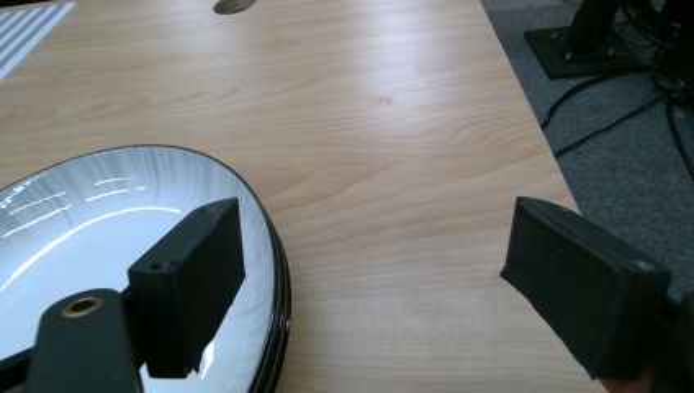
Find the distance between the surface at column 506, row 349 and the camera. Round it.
About 15 centimetres.
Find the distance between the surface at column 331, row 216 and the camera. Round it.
About 21 centimetres.
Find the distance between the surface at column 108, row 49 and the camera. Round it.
About 37 centimetres.
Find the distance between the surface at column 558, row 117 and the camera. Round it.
About 117 centimetres.
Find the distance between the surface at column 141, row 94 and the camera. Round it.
About 31 centimetres.
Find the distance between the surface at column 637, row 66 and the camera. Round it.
About 124 centimetres.
